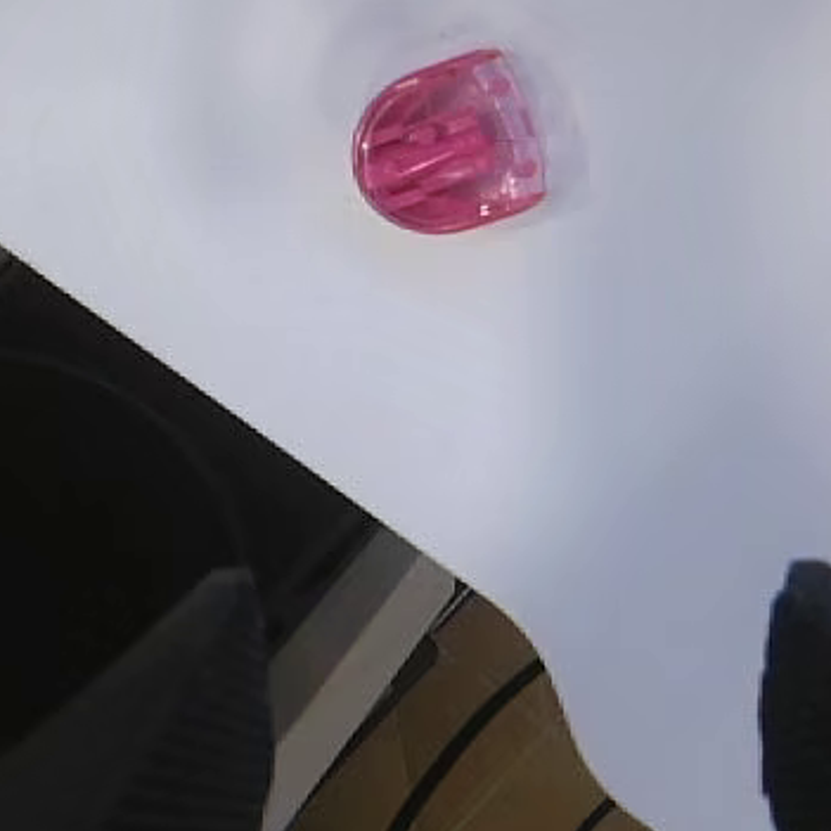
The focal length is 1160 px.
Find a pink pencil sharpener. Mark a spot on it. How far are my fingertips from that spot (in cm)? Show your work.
Where the fingertips would meet: pixel (507, 598), depth: about 12.1 cm
Pink pencil sharpener: pixel (448, 145), depth: about 25.1 cm
Ahead = object depth - fingertip depth = 25.1 - 12.1 = 13.0 cm
Right of the fingertips: about -1.4 cm
Down from the fingertips: about -7.1 cm
Distance = sqrt(ahead^2 + right^2 + down^2) = sqrt(13.0^2 + (-1.4)^2 + (-7.1)^2) = 14.9 cm
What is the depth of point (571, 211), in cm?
27.0
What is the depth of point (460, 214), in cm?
25.4
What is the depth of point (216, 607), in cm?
10.5
